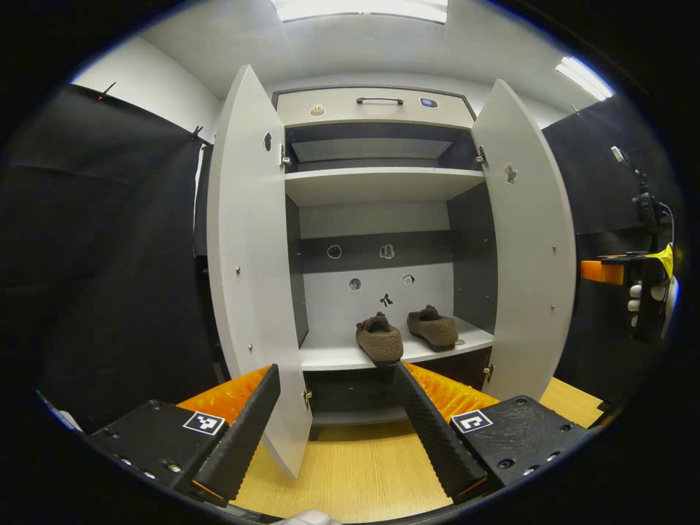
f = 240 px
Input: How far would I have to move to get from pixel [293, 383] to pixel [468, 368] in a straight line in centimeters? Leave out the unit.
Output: 49
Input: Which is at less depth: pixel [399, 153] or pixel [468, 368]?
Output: pixel [468, 368]
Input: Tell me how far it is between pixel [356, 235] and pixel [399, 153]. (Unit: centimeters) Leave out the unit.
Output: 35
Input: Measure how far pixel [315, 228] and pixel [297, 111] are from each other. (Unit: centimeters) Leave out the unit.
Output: 40
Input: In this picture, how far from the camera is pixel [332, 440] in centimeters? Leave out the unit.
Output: 47
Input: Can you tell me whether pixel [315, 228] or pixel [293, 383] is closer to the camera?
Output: pixel [293, 383]
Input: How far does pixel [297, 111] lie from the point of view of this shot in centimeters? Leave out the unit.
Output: 45
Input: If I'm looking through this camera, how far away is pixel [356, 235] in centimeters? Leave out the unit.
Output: 71
